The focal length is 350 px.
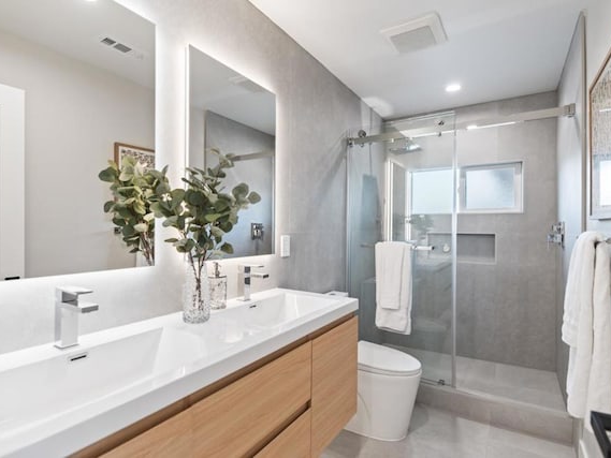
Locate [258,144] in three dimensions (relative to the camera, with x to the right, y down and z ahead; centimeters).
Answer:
(-25, -45, 186)

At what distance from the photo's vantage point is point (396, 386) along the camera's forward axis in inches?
81.0

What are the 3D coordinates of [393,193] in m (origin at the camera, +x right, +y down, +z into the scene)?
(0.68, -0.28, 2.74)

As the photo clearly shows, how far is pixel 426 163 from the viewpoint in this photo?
258cm

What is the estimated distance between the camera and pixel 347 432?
86.2 inches

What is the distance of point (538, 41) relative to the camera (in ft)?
7.28

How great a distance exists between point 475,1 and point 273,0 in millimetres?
1045

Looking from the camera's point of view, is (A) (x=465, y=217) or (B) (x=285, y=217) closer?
(B) (x=285, y=217)

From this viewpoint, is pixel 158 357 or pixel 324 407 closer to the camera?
pixel 158 357

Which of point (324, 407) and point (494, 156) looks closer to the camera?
point (324, 407)

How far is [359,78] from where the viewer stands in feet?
8.88

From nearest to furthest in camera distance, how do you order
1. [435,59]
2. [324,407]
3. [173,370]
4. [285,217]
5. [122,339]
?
[173,370] < [122,339] < [324,407] < [285,217] < [435,59]

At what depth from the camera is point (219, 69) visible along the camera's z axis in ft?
5.28

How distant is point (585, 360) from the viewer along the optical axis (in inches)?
50.4

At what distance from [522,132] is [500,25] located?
1403 millimetres

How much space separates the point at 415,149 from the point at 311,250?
43.4 inches

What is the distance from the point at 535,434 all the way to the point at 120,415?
8.41 ft

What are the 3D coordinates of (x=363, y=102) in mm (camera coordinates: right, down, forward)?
(517, -1136, 3140)

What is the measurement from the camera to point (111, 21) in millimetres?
1186

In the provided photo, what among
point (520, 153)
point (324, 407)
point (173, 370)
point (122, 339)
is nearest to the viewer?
point (173, 370)

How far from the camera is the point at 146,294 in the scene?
1273 millimetres

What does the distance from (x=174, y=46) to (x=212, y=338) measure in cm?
115

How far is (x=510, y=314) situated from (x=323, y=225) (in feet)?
6.62
